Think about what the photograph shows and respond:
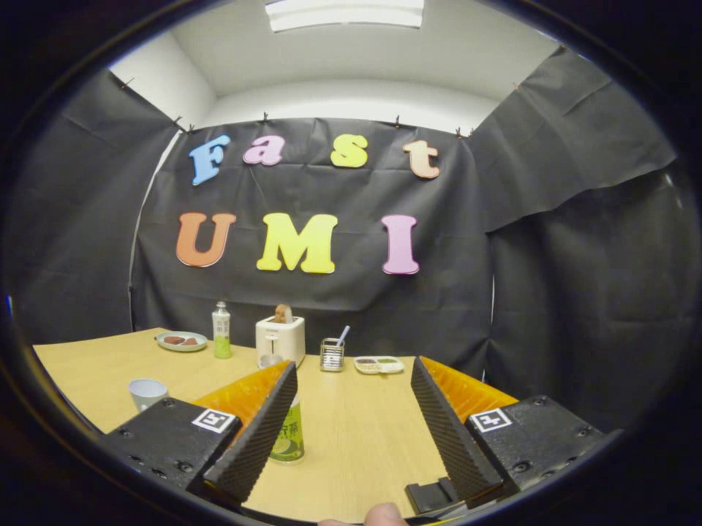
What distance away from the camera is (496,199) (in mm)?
847

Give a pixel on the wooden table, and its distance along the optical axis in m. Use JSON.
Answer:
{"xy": [358, 431], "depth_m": 0.329}

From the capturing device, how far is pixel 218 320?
66.6 centimetres

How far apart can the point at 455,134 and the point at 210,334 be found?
1.778 metres

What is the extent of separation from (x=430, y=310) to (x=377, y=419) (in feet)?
2.097

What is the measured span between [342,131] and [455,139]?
642 millimetres

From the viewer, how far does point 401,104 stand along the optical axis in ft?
3.867

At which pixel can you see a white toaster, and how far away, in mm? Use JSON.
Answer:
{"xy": [280, 340], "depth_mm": 657}

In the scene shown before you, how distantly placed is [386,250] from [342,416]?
2.505 ft

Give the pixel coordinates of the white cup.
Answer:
(146, 393)

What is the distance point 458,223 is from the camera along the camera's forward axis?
98.2 cm

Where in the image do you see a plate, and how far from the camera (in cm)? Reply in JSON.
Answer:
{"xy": [181, 341], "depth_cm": 66.0}

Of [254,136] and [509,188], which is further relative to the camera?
[254,136]

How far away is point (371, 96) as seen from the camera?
120.2 cm

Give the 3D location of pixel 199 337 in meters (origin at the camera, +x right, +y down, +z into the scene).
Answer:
(-0.618, 0.341, 0.768)

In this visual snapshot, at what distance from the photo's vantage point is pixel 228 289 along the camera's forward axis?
93.9 centimetres

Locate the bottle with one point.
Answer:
(289, 438)

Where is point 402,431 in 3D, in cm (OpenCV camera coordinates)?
(9.4, 36.3, 32.2)

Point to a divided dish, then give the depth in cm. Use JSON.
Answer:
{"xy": [379, 364], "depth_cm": 69.5}

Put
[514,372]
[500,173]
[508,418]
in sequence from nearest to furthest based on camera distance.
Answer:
[508,418] < [514,372] < [500,173]

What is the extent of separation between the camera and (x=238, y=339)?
0.894 metres

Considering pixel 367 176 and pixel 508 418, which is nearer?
pixel 508 418

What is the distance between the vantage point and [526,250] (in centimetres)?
67.9
